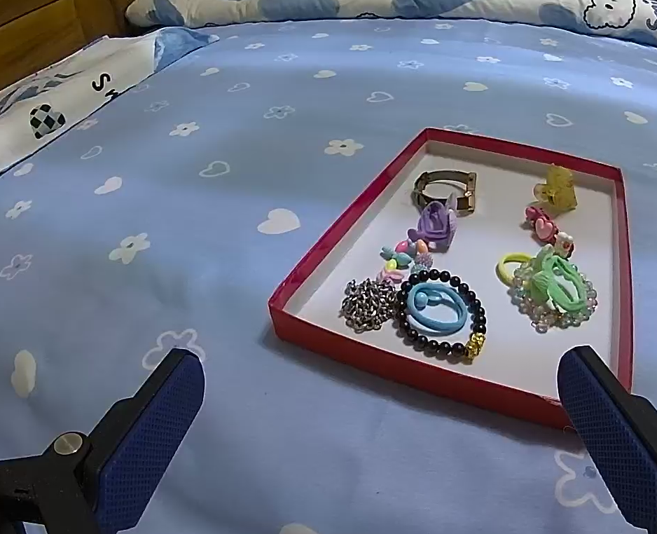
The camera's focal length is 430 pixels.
Depth-wise, of the pillow at x=45, y=113 and point x=576, y=267, the nearer is point x=576, y=267.
Of the purple clip at x=434, y=226 and the shallow red tray at x=307, y=270, the one sitting further away is the purple clip.
Of point x=549, y=134 and point x=56, y=286, the shallower in depth is point x=56, y=286.
From where the picture was taken, point x=358, y=161 is about 45.3 cm away.
Looking at point x=260, y=400 and point x=634, y=107, the camera sits closer to point x=260, y=400.
